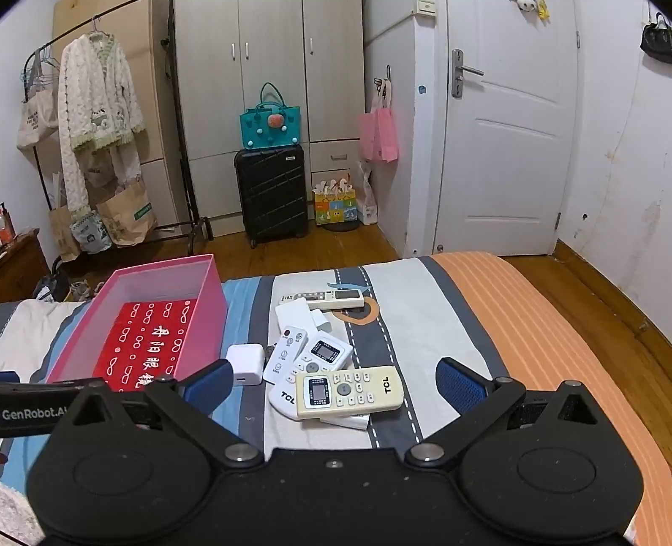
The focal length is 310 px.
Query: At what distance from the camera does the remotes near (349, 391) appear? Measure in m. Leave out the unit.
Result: 0.323
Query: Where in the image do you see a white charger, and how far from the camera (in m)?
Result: (244, 364), 0.390 metres
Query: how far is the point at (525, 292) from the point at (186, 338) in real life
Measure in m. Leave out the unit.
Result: 0.556
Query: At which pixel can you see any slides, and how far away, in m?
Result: Not in view
